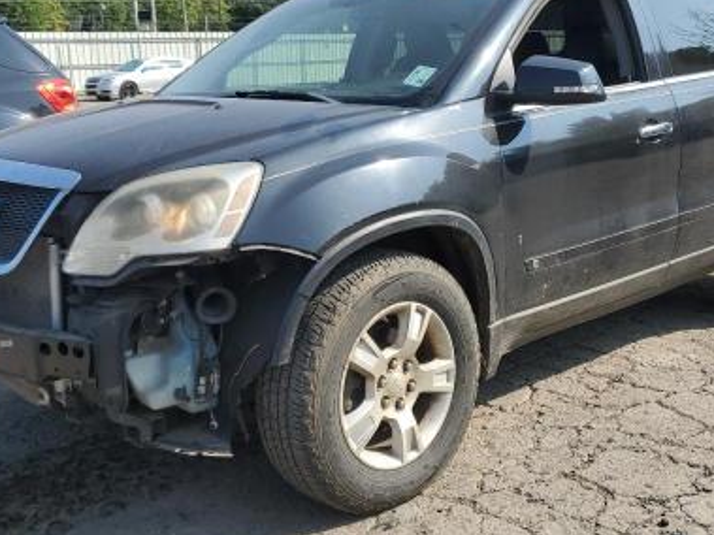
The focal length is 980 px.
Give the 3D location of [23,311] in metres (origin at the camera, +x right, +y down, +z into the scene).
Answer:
(-1.05, 0.14, 3.09)

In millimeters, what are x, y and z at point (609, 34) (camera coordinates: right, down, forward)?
(1118, -1032, 4355)

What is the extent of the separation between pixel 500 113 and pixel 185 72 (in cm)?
170

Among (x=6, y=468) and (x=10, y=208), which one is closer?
(x=10, y=208)

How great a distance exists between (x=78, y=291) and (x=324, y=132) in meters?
0.93

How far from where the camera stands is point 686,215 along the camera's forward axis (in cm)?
447

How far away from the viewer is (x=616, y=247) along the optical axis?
4.11 m

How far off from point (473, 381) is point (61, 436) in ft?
5.74

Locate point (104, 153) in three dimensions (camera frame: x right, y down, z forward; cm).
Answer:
(-80, -36, 310)

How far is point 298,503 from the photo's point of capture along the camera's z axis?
11.3 ft

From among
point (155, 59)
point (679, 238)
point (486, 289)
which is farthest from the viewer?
point (155, 59)

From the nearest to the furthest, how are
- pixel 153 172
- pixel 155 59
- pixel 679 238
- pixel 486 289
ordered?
pixel 153 172 < pixel 486 289 < pixel 679 238 < pixel 155 59

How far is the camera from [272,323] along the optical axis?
296 cm

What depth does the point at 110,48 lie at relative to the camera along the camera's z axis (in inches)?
1560

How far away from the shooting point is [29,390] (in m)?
3.06

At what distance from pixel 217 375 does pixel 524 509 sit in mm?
1166

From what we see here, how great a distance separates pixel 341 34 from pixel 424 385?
5.40ft

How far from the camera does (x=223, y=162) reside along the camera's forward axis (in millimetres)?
2983

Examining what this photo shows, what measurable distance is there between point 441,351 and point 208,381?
872 mm

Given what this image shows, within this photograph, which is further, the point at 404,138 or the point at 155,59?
the point at 155,59

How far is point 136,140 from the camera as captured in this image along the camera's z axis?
126 inches

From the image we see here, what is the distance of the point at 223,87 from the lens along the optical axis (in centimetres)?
418

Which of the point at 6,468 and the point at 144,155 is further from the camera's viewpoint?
the point at 6,468
